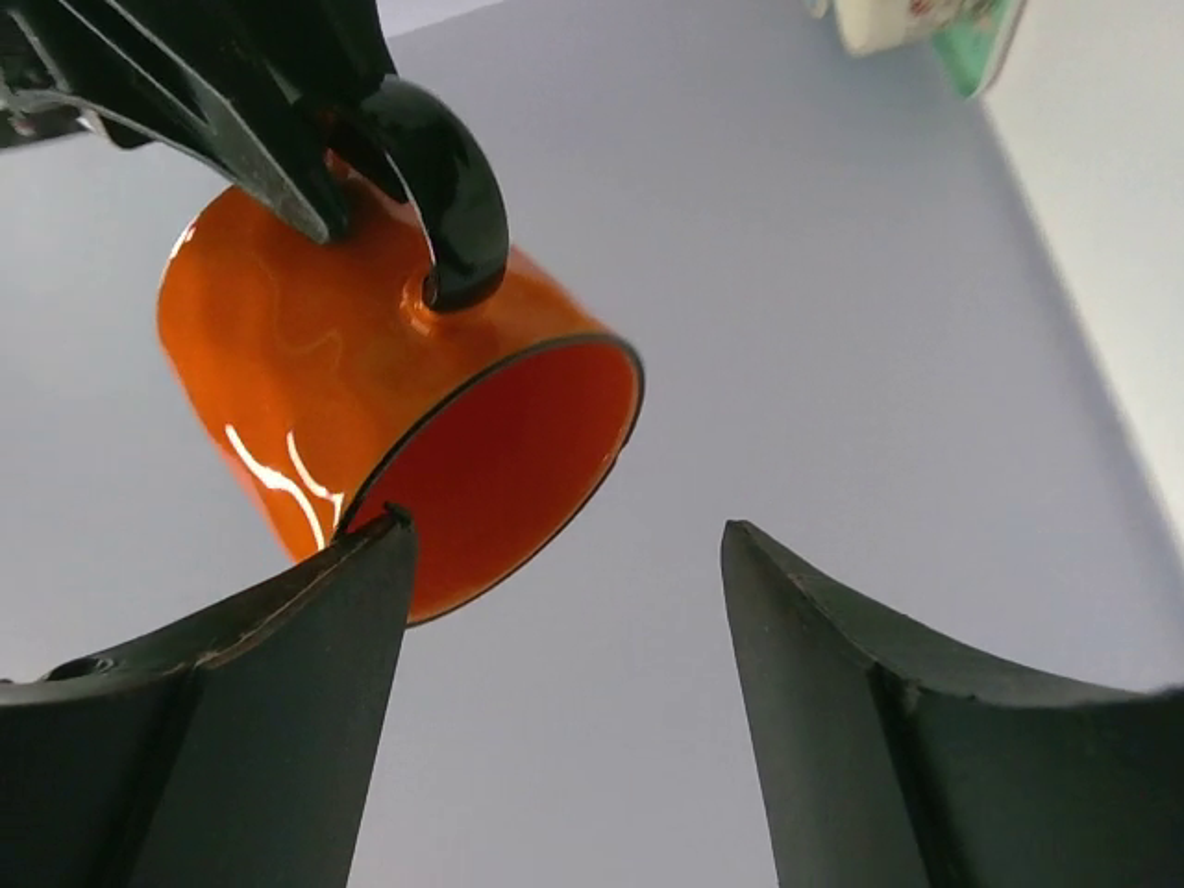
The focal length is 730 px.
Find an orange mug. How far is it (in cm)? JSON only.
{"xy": [352, 393], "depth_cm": 12.9}
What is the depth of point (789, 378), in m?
0.658
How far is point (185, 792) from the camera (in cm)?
6.9
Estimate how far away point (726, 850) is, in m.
0.553
